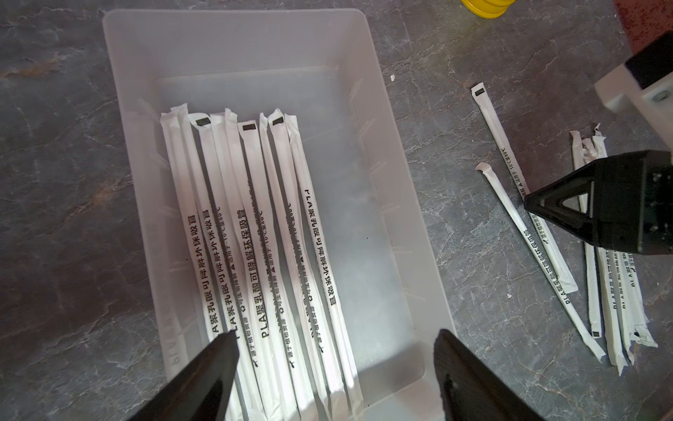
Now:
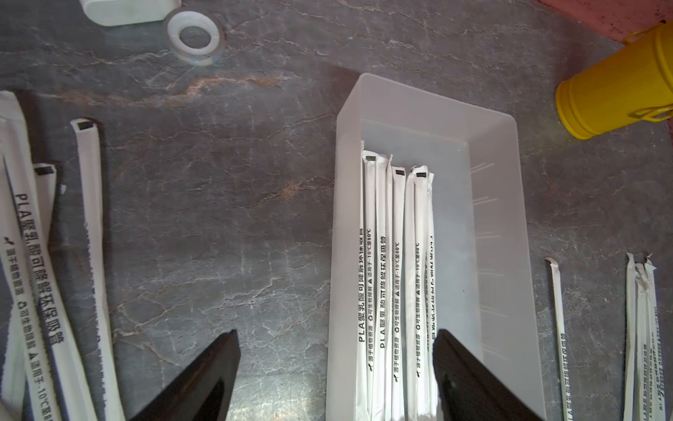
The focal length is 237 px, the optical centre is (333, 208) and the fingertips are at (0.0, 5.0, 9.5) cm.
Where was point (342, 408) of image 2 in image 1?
out of view
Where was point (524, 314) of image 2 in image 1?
[422, 245]
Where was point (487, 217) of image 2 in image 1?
[375, 145]
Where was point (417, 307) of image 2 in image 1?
[304, 276]
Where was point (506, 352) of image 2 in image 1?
[420, 292]
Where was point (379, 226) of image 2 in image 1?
[232, 199]
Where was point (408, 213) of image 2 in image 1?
[270, 171]
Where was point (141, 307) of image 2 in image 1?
out of view
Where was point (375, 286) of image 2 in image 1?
[241, 270]
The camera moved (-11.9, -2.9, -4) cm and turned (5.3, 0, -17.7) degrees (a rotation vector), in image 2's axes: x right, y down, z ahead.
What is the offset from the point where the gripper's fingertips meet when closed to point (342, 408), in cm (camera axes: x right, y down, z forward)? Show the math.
Same point in image 1: out of view, so can't triangulate
Depth by eye ≈ 16.4 cm
Right of the camera ≈ 0.6 cm
Down from the camera ≈ 13.0 cm
From the fingertips = (right, down, depth) − fingertips = (0.6, 13.0, 16.4) − (0.0, 5.0, 9.5) = (0.6, 8.0, 6.9) cm
Between the fingers? no
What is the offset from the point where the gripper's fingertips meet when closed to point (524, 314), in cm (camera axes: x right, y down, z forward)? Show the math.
Same point in image 1: (422, 245)
Lens distortion: small
Corrected for the turn = (422, 245) rotated by (-5.3, 0, 17.7) degrees = (405, 294)
Disparity in x = 405 − 524 = -119 px
Pixels from centre = 405 − 333 = 72 px
Depth = (focal length × move right − pixels from centre × move ahead) / disparity = (237 × (-11.9) − 72 × (-4)) / (-119) = (-2820.3 − (-288)) / (-119) = -2532.3 / (-119) = 21.3 cm
Right of the camera ≈ 17.2 cm
Down from the camera ≈ 9.0 cm
From the fingertips = (right, down, depth) − fingertips = (17.2, 9.0, 21.3) − (0.0, 5.0, 9.5) = (17.2, 4.0, 11.8) cm
Between the fingers? no
